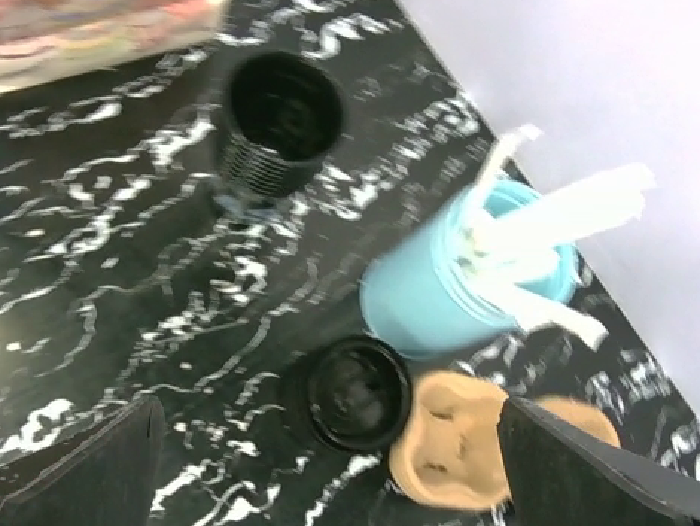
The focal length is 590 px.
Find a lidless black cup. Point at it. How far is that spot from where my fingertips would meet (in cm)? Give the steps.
Where the fingertips would meet: at (329, 411), depth: about 14.9 cm
Lidless black cup: at (279, 124), depth: about 46.1 cm
Ahead = object depth - fingertip depth = 46.1 - 14.9 = 31.2 cm
Right of the fingertips: about -4.4 cm
Down from the fingertips: about -18.6 cm
Total distance = sqrt(ahead^2 + right^2 + down^2) = sqrt(31.2^2 + (-4.4)^2 + (-18.6)^2) = 36.6 cm
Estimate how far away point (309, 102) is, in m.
0.431
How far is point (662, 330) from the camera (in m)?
0.618
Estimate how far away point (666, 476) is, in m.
0.093
